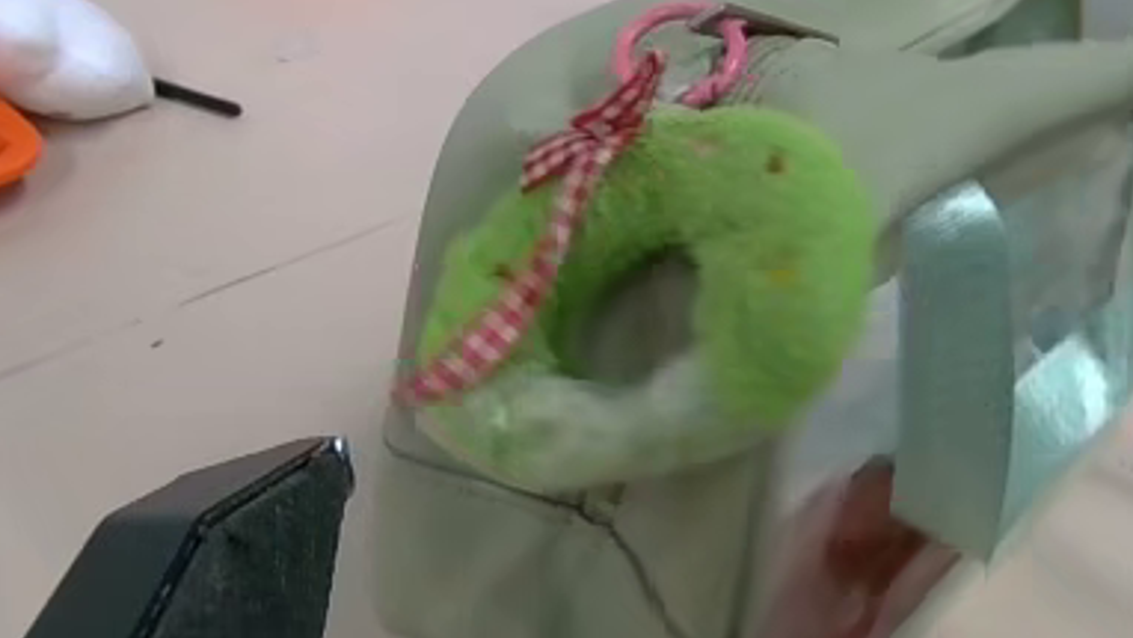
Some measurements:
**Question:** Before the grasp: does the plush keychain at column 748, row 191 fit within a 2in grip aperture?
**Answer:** nope

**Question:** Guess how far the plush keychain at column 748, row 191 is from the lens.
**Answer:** 169mm

